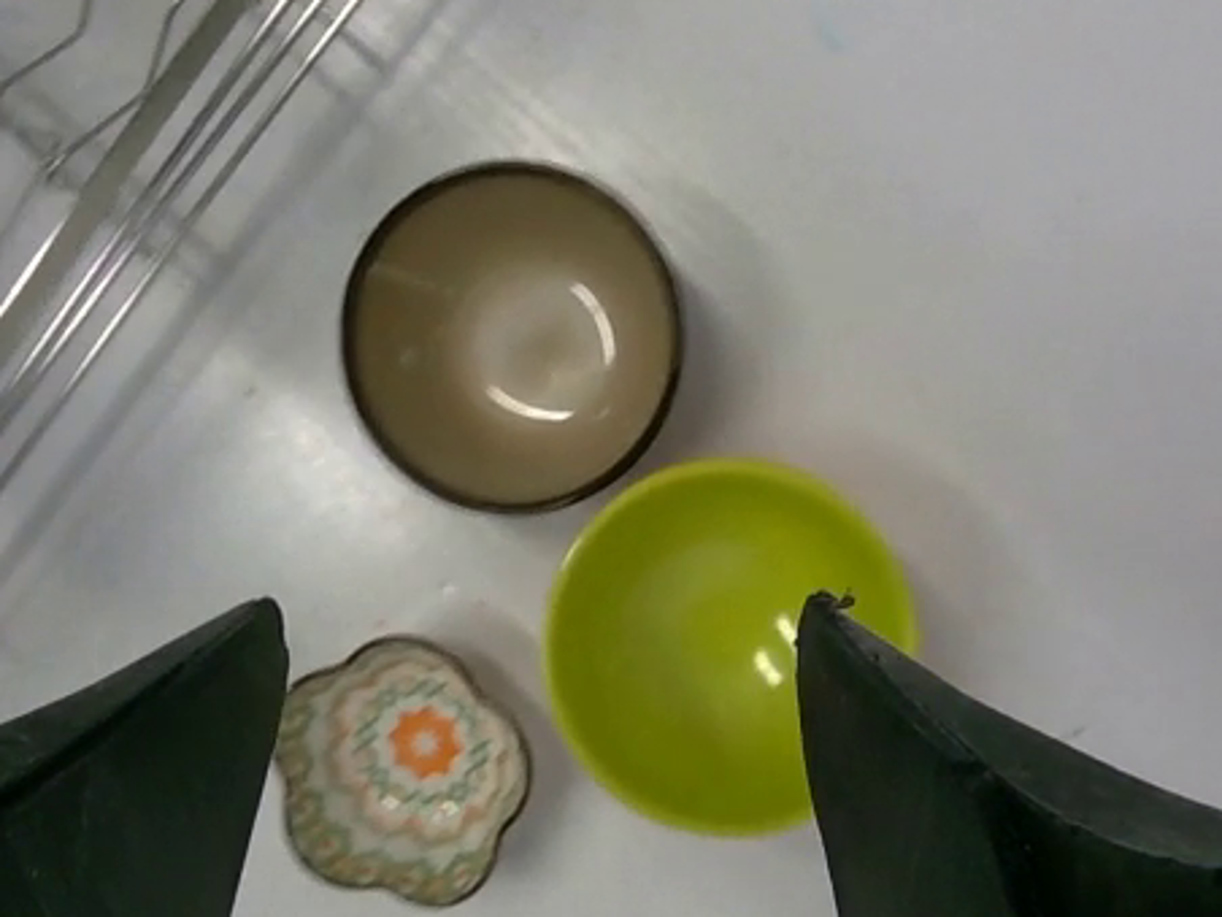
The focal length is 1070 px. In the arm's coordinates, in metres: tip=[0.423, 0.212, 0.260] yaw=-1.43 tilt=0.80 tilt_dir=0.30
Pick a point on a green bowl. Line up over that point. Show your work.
Green bowl: pixel (679, 588)
Going straight down, the gripper lands at: (660, 509)
Error right in the image ≈ 0.004 m
Error up in the image ≈ -0.029 m
Image right, in the arm's axes = (cos(yaw), sin(yaw)) = (cos(-1.43), sin(-1.43)) = (0.140, -0.990)
Image up, in the arm's axes = (-sin(yaw), cos(yaw)) = (0.990, 0.140)
Move = error right × image right + error up × image up = 0.004 × (0.140, -0.990) + (-0.029) × (0.990, 0.140) = (-0.028, -0.008) m
Target = tip + move = (0.423, 0.212) + (-0.028, -0.008) = (0.395, 0.204) m
Distance to move = √((-0.028)² + (-0.008)²) = 0.029 m
Lined up already (within 0.02 m)? 0.029 ≥ 0.02, so no
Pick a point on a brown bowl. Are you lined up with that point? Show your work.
Brown bowl: pixel (512, 325)
Going straight down, the gripper lands at: (660, 509)
Error right in the image ≈ -0.060 m
Error up in the image ≈ 0.059 m
Image right, in the arm's axes = (cos(yaw), sin(yaw)) = (cos(-1.43), sin(-1.43)) = (0.140, -0.990)
Image up, in the arm's axes = (-sin(yaw), cos(yaw)) = (0.990, 0.140)
Move = error right × image right + error up × image up = -0.060 × (0.140, -0.990) + 0.059 × (0.990, 0.140) = (0.050, 0.068) m
Target = tip + move = (0.423, 0.212) + (0.050, 0.068) = (0.473, 0.280) m
Distance to move = √(0.050² + 0.068²) = 0.084 m
Lined up (within 0.02 m)? 0.084 ≥ 0.02, so no
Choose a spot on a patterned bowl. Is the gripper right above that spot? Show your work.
Patterned bowl: pixel (404, 764)
Going straight down, the gripper lands at: (660, 509)
Error right in the image ≈ -0.105 m
Error up in the image ≈ -0.107 m
Image right, in the arm's axes = (cos(yaw), sin(yaw)) = (cos(-1.43), sin(-1.43)) = (0.140, -0.990)
Image up, in the arm's axes = (-sin(yaw), cos(yaw)) = (0.990, 0.140)
Move = error right × image right + error up × image up = -0.105 × (0.140, -0.990) + (-0.107) × (0.990, 0.140) = (-0.121, 0.089) m
Target = tip + move = (0.423, 0.212) + (-0.121, 0.089) = (0.302, 0.301) m
Distance to move = √((-0.121)² + 0.089²) = 0.150 m
Lined up (within 0.02 m)? 0.150 ≥ 0.02, so no
